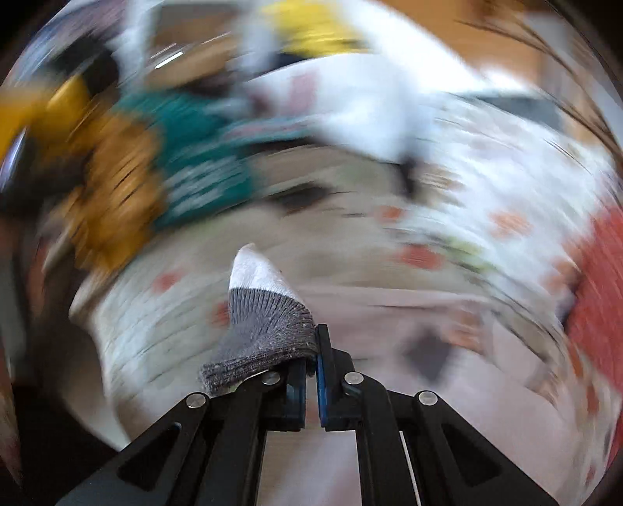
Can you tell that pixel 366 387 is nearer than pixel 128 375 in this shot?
Yes

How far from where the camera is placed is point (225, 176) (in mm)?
431

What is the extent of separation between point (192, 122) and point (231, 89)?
1.118ft

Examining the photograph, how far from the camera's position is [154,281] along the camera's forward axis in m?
0.298

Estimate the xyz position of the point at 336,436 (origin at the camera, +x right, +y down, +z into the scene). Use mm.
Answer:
(29, 169, 194)

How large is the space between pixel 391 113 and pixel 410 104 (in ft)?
0.314

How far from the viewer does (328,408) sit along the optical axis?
0.068 metres

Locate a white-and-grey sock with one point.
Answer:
(265,311)

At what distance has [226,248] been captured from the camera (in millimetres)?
366

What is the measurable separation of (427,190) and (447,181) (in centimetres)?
5.1

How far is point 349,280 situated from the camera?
357 millimetres

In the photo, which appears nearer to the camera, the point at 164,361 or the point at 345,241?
the point at 164,361

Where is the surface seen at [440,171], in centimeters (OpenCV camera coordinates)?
(29.3, -21.1, 43.7)

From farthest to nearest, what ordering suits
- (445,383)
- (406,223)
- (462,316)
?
(406,223) → (462,316) → (445,383)

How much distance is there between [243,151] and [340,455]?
1.950ft

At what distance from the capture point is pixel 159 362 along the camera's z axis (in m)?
0.222

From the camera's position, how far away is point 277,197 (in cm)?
49.2

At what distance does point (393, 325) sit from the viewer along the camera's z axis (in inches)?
12.27
